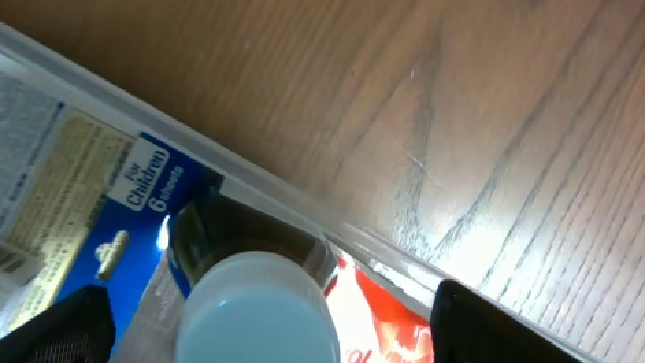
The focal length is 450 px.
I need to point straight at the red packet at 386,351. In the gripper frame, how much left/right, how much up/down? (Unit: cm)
5.1 centimetres to the right, 7.7 centimetres down
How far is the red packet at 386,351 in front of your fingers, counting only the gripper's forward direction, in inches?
about 2.0 inches
